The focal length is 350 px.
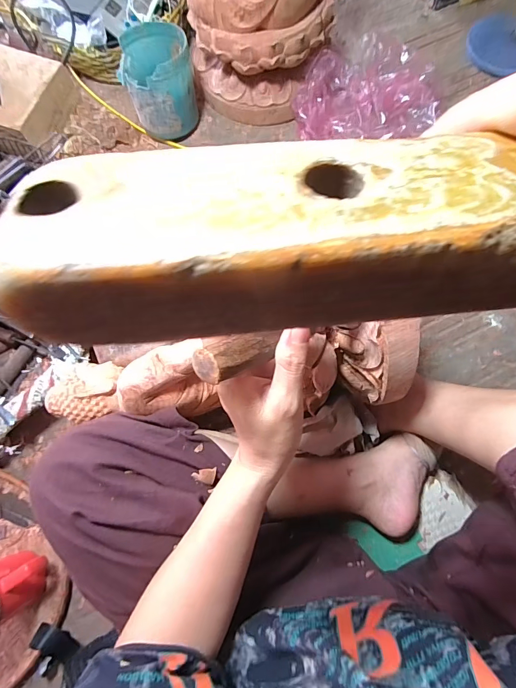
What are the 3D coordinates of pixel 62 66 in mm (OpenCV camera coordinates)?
(-344, -491, 617)

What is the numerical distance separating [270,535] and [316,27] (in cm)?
72.5

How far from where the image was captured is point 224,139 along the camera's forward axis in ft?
2.140

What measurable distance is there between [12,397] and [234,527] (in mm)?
406

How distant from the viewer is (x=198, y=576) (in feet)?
0.850

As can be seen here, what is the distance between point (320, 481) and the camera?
420 mm

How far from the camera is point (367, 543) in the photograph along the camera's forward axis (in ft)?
1.477

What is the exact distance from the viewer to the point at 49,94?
61.4cm

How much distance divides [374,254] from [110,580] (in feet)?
1.181

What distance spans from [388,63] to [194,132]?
35.5 cm

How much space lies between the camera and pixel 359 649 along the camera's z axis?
254 mm

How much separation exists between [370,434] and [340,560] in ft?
0.497

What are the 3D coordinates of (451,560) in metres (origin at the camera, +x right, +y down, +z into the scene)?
(0.196, 0.219, 0.354)

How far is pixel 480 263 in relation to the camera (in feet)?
0.232

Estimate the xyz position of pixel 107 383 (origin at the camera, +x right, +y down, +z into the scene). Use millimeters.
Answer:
(-168, 44, 389)

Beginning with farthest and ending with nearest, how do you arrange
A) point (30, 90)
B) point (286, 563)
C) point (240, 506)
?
point (30, 90)
point (286, 563)
point (240, 506)

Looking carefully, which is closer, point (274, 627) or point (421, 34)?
point (274, 627)

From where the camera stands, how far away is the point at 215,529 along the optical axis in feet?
0.850

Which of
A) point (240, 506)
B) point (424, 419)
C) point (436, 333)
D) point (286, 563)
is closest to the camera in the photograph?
point (240, 506)

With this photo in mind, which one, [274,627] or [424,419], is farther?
[424,419]

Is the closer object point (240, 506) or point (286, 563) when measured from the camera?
point (240, 506)

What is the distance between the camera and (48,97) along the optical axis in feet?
2.015

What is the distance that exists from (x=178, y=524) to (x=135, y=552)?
42 mm
